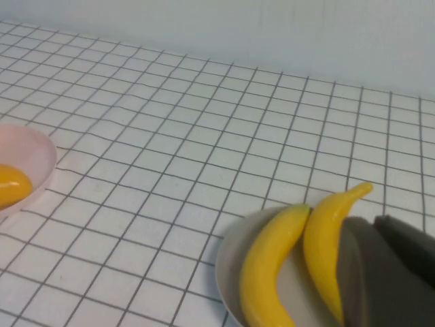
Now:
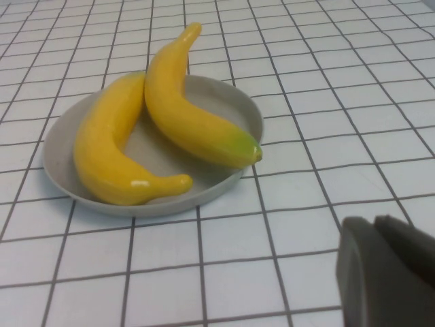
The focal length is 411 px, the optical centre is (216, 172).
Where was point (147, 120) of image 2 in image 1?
[298, 250]
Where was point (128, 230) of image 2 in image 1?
out of view
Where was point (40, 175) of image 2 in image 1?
[207, 271]
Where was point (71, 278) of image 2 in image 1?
out of view
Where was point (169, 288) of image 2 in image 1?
out of view
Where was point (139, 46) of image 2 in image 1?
[307, 155]
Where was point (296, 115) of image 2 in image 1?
hidden
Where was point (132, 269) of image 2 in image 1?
out of view
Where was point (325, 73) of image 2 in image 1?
out of view
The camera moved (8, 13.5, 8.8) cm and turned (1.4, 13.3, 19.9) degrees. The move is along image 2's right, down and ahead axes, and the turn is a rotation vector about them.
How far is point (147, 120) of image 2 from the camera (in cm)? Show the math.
Match in image 1: (298, 250)
Lens distortion: small
Without the rotation = (298, 250) rotated by (-1.4, -13.3, -19.9) degrees = (226, 242)
Shift in y = 242 − 120 = 122 px
Pixels from centre = 242 − 172 = 70 px
Depth = (focal length × move down − pixels from centre × move ahead) / shift = (411 × 13.5 − 70 × 8.8) / 122 = (5548.5 − 616) / 122 = 4932.5 / 122 = 40.4 cm
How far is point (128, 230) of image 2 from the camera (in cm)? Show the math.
Match in image 1: out of view, so can't triangulate
Estimated depth ≈ 30.7 cm
